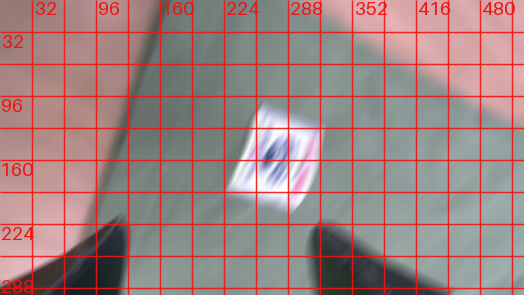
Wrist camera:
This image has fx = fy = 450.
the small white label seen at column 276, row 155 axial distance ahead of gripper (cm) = 6.7
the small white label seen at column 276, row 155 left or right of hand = right
